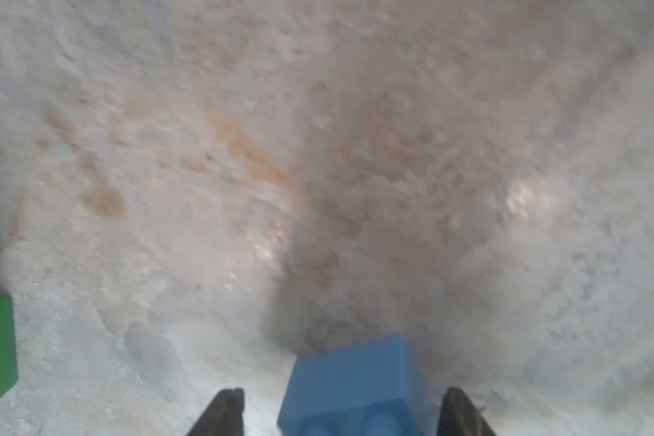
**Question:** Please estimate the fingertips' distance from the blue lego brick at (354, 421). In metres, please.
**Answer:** Roughly 0.010 metres.

